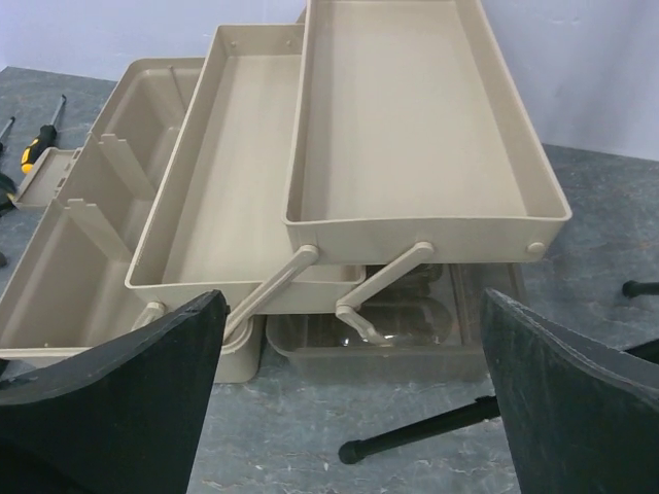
Query: From where this photo was taken, how far away is point (151, 29)?
Result: ~68.5 centimetres
Query: From where this photo was taken, how far away is point (307, 57)?
Result: ~37.9 centimetres
Query: From where this photo was taken, how far away is point (595, 27)?
Result: ~50.8 centimetres
